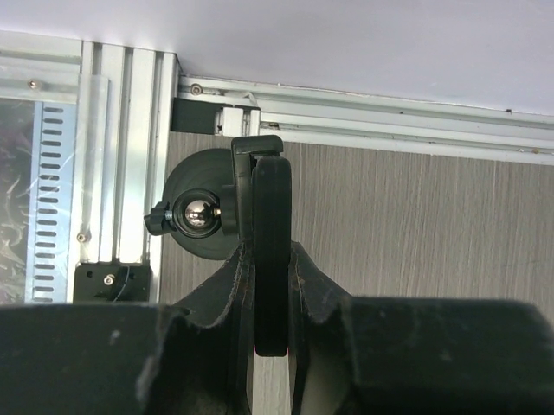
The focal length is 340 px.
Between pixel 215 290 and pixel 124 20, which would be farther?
pixel 124 20

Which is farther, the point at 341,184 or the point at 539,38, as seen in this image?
the point at 341,184

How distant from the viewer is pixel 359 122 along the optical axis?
387 mm

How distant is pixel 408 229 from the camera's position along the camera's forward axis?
0.374 metres

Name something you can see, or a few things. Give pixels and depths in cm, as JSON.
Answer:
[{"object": "phone", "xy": [270, 200], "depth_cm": 11.6}]

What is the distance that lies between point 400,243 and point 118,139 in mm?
315

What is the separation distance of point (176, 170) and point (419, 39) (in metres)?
0.250

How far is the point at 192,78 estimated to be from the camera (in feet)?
1.240

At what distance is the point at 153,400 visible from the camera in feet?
0.099

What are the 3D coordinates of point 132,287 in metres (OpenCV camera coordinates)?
(-0.147, 0.079, 0.340)

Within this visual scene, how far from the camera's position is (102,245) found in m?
0.333

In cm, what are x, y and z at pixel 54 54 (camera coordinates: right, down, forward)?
(-21.8, -15.1, 32.7)

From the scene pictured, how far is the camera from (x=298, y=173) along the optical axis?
1.181 feet

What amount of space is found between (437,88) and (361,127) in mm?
98

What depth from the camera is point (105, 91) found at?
1.092 ft

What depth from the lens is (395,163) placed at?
372 mm

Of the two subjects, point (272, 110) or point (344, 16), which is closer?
point (344, 16)

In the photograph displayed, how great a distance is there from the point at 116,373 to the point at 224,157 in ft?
1.020
